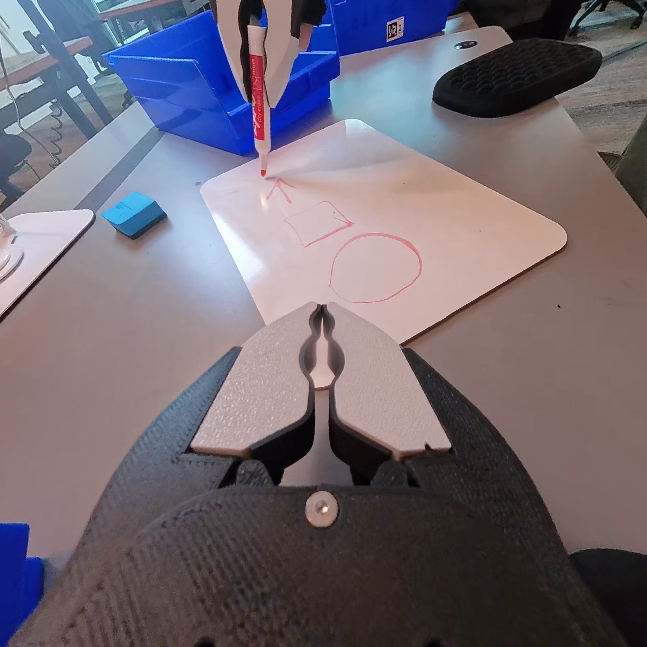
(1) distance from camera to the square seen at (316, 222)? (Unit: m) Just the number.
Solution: 0.264
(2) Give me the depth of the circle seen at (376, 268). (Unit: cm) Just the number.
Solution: 21.8
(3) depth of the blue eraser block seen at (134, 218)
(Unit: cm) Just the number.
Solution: 29.8
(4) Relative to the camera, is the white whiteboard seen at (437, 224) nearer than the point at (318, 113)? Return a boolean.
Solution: true
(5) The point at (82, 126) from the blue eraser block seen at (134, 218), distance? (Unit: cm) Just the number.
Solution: 237.2
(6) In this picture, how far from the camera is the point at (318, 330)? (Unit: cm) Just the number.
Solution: 12.4
